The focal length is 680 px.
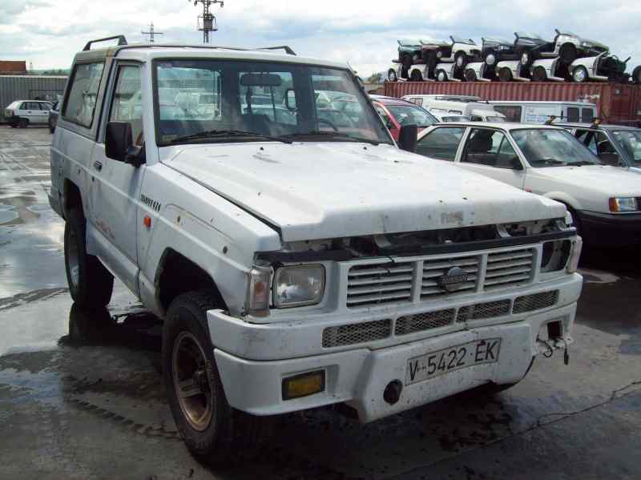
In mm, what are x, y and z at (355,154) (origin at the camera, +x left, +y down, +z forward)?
(-208, -511, 4066)

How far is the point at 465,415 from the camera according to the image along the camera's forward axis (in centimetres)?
386

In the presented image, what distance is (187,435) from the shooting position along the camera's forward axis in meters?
3.24

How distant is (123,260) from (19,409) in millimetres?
1007

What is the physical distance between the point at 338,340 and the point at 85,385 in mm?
2093

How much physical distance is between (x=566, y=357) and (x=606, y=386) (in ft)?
2.96

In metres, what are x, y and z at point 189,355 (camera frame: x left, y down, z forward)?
(0.63, 0.55, 3.28)

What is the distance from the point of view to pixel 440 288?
2.99 metres

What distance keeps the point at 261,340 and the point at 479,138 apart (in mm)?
6530

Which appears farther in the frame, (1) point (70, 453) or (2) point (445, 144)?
(2) point (445, 144)

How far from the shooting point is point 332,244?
2.80 metres

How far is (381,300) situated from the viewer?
9.30ft

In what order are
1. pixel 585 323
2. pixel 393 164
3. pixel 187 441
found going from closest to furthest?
pixel 187 441 < pixel 393 164 < pixel 585 323

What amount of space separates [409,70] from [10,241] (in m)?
22.7

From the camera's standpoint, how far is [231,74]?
13.9 feet

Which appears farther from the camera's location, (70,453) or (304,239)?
(70,453)

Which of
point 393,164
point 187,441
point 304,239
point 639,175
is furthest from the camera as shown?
point 639,175

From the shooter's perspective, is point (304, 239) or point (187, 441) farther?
point (187, 441)

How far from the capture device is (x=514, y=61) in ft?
77.7

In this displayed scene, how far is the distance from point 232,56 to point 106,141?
3.27ft

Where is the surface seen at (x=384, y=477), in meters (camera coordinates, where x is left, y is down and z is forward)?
(-0.29, 1.10, 3.16)

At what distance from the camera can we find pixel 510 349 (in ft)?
10.5

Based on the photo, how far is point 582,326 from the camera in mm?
5582
